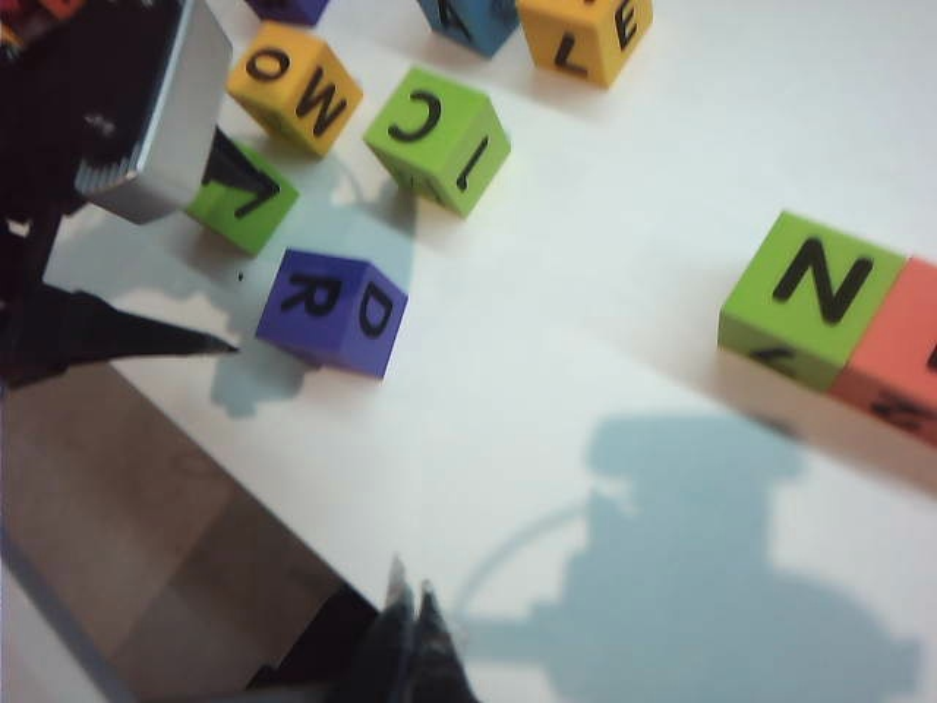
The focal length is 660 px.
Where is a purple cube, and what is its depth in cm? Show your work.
Location: (333, 311)
Edge pixels: (271, 290), (397, 330)
Size in the image = sqrt((397 - 271)^2 + (330 - 290)^2) = 132 px
True size ≈ 6.8 cm
Distance = focal length * true size / size in the image = 660 * 6.8 / 132 = 34.0 cm
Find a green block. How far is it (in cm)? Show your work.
Location: (798, 311)
Edge pixels: (769, 365), (842, 233)
Size in the image = sqrt((842 - 769)^2 + (365 - 233)^2) = 151 px
True size ≈ 6.1 cm
Distance = focal length * true size / size in the image = 660 * 6.1 / 151 = 26.7 cm
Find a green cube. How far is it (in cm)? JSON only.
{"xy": [242, 216], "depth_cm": 39.0}
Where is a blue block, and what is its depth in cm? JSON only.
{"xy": [479, 25], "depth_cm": 38.4}
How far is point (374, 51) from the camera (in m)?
0.438
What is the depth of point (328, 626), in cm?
117.1
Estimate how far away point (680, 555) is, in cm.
29.2
